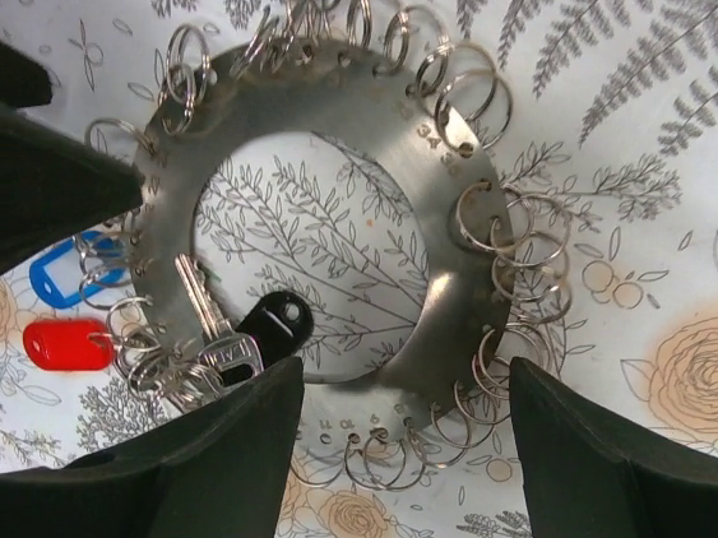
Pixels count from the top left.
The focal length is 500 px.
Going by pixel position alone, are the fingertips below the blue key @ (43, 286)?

yes

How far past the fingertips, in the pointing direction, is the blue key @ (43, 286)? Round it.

roughly 0.05 meters

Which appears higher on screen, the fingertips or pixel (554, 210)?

pixel (554, 210)

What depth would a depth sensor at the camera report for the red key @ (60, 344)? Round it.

roughly 0.21 meters

